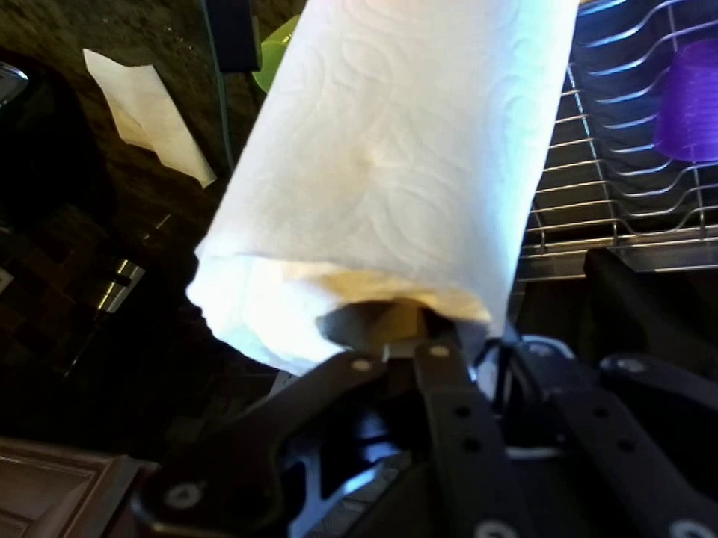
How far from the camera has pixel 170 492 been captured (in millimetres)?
84

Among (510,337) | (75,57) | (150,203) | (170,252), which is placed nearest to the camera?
(510,337)

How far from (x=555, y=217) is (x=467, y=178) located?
1.870ft

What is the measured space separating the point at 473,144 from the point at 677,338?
0.47 metres

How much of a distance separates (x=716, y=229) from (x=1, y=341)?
126.4 centimetres

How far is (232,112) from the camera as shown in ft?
2.53

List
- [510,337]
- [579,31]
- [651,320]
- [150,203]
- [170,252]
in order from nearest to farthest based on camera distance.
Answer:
[510,337] → [579,31] → [651,320] → [150,203] → [170,252]

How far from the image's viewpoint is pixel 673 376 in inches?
4.59

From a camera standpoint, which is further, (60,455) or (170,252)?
(170,252)

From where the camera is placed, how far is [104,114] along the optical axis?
0.87 meters

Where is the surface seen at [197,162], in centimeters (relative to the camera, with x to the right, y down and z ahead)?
(-25.2, -16.6, 85.4)

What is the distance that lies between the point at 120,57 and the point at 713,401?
83.0cm

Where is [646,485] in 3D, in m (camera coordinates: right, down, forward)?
(0.041, 0.031, 0.078)

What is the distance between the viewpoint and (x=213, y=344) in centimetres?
114.0

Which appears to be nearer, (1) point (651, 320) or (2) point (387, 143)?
(2) point (387, 143)

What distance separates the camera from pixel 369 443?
0.12 meters

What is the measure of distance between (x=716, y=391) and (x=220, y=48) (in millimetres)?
409

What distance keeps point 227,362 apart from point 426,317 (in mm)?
978

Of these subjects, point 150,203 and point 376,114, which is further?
point 150,203

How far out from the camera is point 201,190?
3.078 feet

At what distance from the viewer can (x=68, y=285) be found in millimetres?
1248

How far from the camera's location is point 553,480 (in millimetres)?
90

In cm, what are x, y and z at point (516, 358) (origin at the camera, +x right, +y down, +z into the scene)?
(3.6, 2.1, 12.7)
